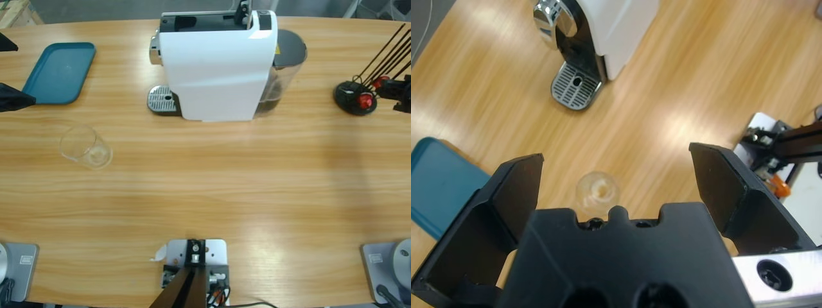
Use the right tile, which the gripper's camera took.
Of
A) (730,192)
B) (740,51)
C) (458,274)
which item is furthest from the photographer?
(740,51)

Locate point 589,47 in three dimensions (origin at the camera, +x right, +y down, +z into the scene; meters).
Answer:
(-0.044, -0.171, 0.273)

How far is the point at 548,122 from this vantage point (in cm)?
39.1

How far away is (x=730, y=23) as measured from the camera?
38.5 centimetres

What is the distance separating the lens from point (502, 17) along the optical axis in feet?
1.326

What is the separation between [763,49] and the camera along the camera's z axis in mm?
380

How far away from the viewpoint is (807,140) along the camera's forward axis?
0.263m

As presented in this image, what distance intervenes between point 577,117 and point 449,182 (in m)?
0.299

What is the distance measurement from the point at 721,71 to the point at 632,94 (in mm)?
183

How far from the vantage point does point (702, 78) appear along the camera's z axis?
38.2cm

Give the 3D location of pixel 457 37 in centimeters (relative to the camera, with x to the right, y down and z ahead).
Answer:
(-35.9, -28.4, 40.6)

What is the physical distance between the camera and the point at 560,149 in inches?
15.28

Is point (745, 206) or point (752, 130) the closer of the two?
point (745, 206)

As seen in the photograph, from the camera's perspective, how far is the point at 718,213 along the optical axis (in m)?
0.093

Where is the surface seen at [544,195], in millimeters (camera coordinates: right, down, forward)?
(-153, 57, 386)

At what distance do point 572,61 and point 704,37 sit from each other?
27.2 centimetres

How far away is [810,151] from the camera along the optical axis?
262mm

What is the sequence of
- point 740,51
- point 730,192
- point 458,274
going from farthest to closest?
point 740,51 → point 730,192 → point 458,274

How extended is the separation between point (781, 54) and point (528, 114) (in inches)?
20.94

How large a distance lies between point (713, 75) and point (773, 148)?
17.9 centimetres

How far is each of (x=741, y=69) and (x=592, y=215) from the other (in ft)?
1.374

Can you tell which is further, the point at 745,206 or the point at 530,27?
the point at 530,27

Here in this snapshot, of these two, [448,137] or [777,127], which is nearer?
[777,127]
